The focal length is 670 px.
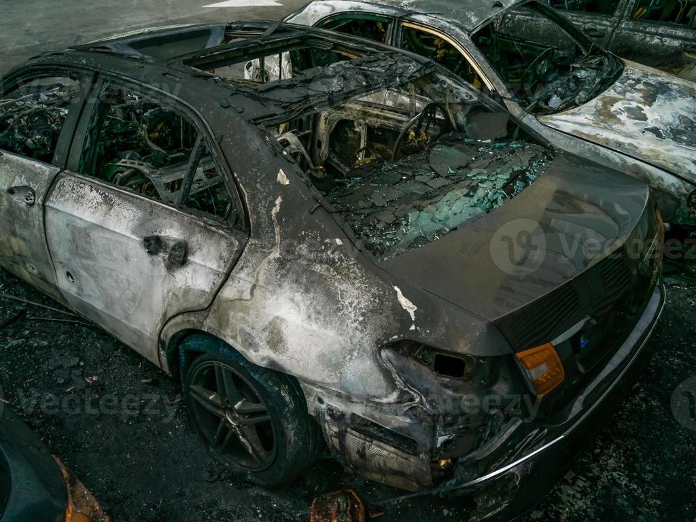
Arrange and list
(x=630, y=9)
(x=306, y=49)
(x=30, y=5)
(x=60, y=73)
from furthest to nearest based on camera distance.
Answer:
(x=30, y=5) > (x=630, y=9) > (x=306, y=49) > (x=60, y=73)

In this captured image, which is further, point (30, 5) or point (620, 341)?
point (30, 5)

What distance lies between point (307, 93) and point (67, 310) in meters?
2.07

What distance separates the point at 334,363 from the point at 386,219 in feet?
2.16

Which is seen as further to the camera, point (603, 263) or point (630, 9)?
point (630, 9)

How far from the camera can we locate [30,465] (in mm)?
1994

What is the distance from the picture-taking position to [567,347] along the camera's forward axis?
95.9 inches

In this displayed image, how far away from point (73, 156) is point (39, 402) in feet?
4.13

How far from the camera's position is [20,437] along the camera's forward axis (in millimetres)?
2123

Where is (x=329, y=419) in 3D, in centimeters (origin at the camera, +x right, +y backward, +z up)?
(-7, -248, -59)

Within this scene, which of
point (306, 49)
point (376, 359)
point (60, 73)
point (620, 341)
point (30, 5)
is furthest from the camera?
point (30, 5)

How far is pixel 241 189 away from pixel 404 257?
0.71 meters

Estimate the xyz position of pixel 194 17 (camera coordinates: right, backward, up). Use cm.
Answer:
(-216, -943, 343)

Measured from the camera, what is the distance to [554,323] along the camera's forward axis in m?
2.35

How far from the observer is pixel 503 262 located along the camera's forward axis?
2.46m

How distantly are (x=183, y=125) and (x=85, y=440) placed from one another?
5.80 ft

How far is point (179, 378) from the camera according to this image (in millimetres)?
3183

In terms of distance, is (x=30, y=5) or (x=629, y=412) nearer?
(x=629, y=412)

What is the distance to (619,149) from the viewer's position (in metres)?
4.30

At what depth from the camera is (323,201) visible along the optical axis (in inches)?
99.7

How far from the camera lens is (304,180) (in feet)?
8.52

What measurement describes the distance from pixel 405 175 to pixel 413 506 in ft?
4.80

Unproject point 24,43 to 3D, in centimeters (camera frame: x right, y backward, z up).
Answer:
(-393, -808, 264)
